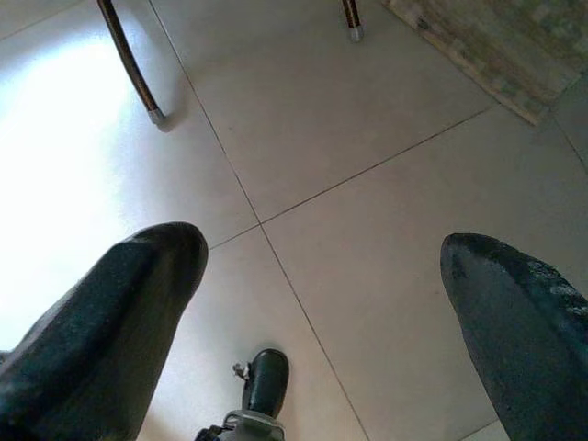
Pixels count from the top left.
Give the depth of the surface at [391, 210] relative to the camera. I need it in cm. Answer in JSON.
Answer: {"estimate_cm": 69.4}
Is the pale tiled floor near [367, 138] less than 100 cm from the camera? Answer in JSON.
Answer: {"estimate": true}
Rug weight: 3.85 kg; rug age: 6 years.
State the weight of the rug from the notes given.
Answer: 3.85 kg
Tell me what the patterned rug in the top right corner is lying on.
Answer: The tiled floor
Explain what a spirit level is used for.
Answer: A spirit level is used to check whether a surface is exactly horizontal or vertical.
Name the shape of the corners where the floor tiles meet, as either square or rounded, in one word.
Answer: Square
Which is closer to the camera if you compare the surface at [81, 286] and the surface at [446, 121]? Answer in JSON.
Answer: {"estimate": "surface at [81, 286]"}
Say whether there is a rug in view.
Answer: Yes, at the top right.
